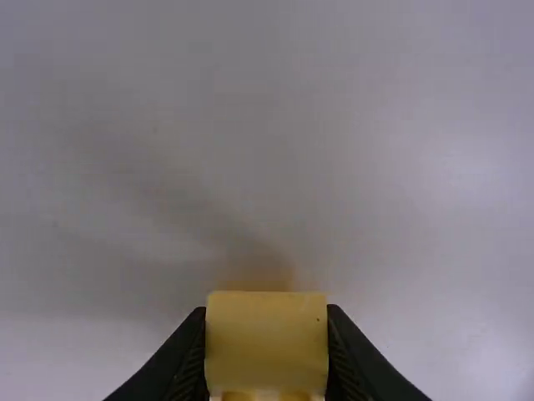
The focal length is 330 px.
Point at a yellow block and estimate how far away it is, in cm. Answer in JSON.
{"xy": [251, 357], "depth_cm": 6.4}
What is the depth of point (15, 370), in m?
0.109
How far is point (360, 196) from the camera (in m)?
0.100
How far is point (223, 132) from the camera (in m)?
0.087
